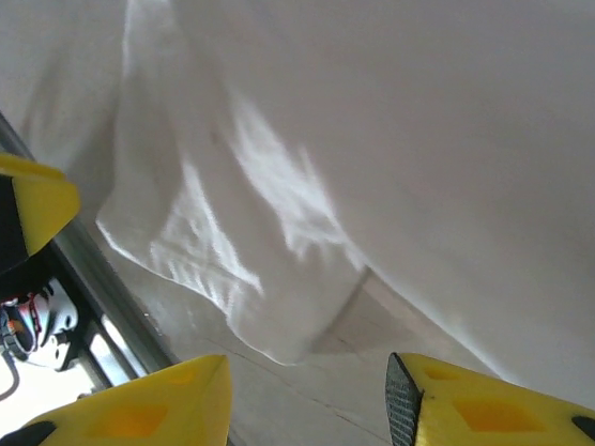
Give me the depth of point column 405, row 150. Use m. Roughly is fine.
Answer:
I'd estimate 0.16 metres.
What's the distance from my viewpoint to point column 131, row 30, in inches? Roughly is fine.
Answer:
The depth is 10 inches.
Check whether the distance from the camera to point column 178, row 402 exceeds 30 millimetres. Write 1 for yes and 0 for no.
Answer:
1
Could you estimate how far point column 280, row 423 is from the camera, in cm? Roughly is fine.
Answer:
That's 20 centimetres.
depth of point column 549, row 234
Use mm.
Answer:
132 millimetres from the camera.
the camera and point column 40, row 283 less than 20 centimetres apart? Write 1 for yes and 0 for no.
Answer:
0
